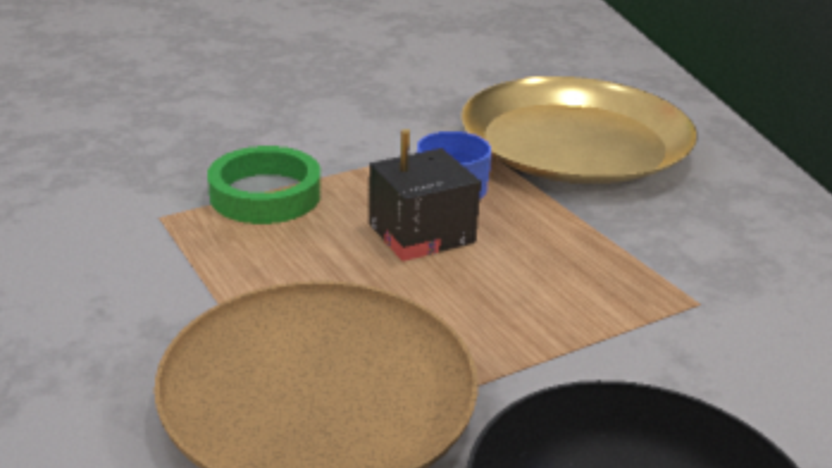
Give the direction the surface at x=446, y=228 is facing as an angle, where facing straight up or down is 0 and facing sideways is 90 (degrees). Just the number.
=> 90
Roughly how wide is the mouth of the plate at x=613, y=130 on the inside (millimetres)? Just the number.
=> 216
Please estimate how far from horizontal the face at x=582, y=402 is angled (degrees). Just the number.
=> 85
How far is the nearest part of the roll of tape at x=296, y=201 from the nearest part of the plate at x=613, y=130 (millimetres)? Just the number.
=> 147
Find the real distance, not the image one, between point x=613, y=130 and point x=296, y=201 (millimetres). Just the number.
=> 343
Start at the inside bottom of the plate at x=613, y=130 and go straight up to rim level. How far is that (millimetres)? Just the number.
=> 20
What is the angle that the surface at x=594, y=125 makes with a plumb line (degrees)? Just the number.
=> 90
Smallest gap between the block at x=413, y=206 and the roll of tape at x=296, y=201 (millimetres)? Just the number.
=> 53
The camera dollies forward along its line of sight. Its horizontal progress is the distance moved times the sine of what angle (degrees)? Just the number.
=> 58
